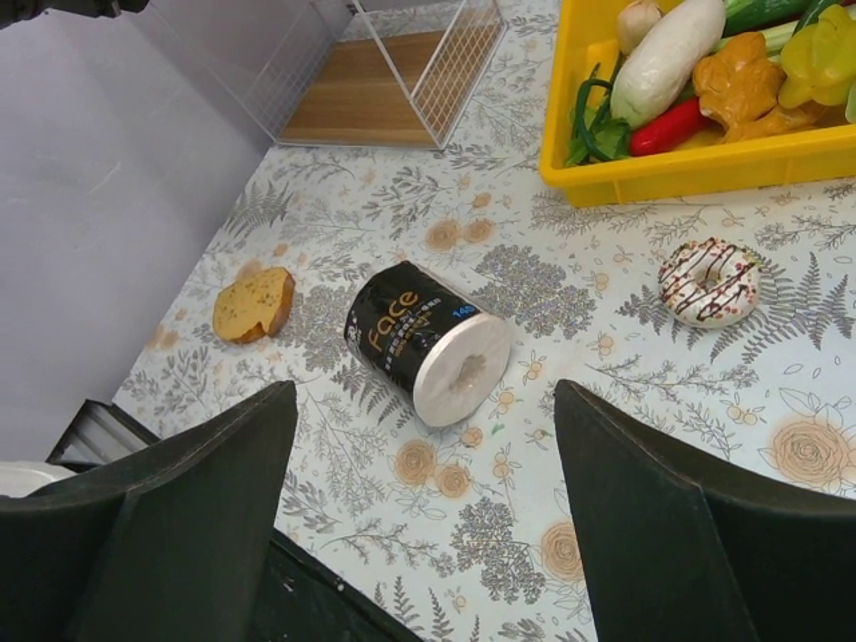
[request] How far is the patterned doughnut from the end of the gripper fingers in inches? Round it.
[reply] 12
